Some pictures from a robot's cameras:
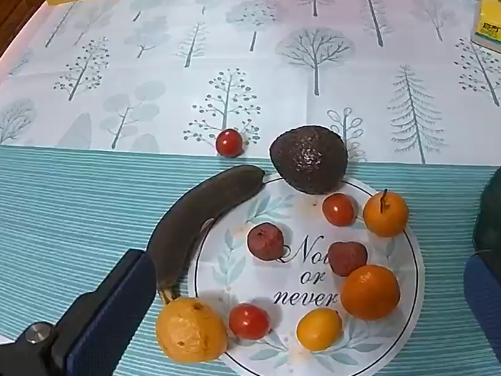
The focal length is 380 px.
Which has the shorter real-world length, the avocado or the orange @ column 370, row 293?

the orange

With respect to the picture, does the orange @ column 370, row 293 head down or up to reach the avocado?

up

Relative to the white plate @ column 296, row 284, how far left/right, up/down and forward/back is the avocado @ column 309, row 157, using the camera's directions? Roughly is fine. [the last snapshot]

right 1 cm; up 11 cm; forward 1 cm

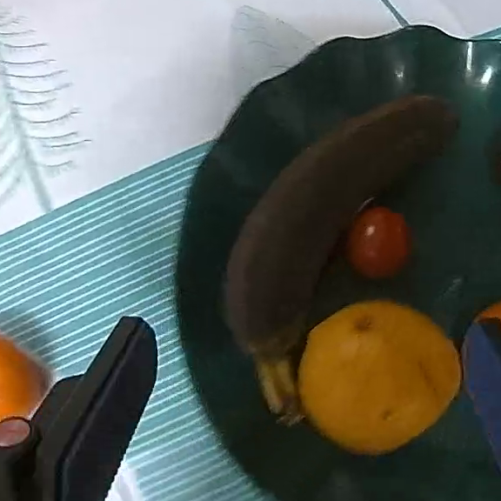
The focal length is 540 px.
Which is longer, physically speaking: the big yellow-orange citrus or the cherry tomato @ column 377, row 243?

the big yellow-orange citrus

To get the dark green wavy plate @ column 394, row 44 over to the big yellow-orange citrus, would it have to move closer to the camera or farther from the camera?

closer

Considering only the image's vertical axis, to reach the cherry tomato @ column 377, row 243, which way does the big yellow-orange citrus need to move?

up

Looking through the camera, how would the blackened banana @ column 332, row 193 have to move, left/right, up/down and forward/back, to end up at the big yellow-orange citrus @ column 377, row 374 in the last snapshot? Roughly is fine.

right 1 cm; down 6 cm; back 4 cm

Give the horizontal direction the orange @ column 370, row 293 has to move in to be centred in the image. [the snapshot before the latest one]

left

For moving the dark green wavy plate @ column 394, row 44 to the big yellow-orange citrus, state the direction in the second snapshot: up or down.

down

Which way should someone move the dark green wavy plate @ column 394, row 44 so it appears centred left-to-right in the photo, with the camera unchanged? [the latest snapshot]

left

